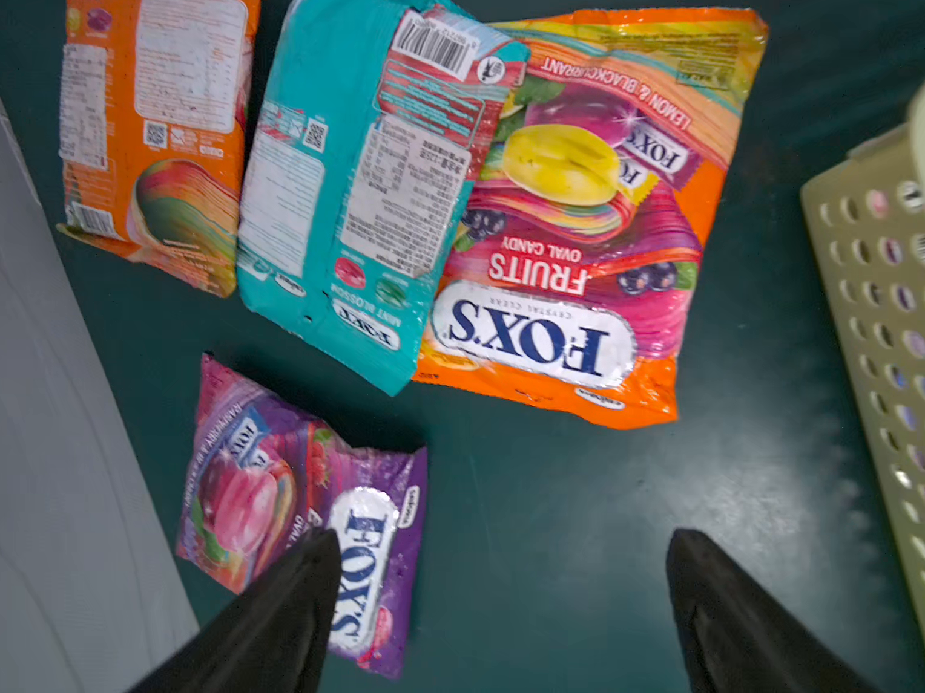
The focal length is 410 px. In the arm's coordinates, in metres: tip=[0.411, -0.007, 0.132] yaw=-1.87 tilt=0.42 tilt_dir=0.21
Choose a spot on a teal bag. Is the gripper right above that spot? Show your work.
Teal bag: pixel (395, 78)
Where the gripper would land: (552, 405)
Error right in the picture ≈ -0.065 m
Error up in the picture ≈ 0.141 m
Picture right, in the arm's axes = (cos(yaw), sin(yaw)) = (cos(-1.87), sin(-1.87)) = (-0.295, -0.956)
Picture up, in the arm's axes = (-sin(yaw), cos(yaw)) = (0.956, -0.295)
Move = error right × picture right + error up × picture up = -0.065 × (-0.295, -0.956) + 0.141 × (0.956, -0.295) = (0.154, 0.021) m
Target = tip + move = (0.411, -0.007) + (0.154, 0.021) = (0.565, 0.014) m
Length of the move = √(0.154² + 0.021²) = 0.155 m
Lined up (within 0.02 m)? 0.155 ≥ 0.02, so no
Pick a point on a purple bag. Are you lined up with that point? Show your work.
Purple bag: pixel (278, 479)
Where the gripper would land: (552, 405)
Error right in the picture ≈ -0.147 m
Error up in the picture ≈ -0.042 m
Picture right, in the arm's axes = (cos(yaw), sin(yaw)) = (cos(-1.87), sin(-1.87)) = (-0.295, -0.956)
Picture up, in the arm's axes = (-sin(yaw), cos(yaw)) = (0.956, -0.295)
Move = error right × picture right + error up × picture up = -0.147 × (-0.295, -0.956) + (-0.042) × (0.956, -0.295) = (0.003, 0.153) m
Target = tip + move = (0.411, -0.007) + (0.003, 0.153) = (0.414, 0.146) m
Length of the move = √(0.003² + 0.153²) = 0.153 m
Lined up (within 0.02 m)? 0.153 ≥ 0.02, so no
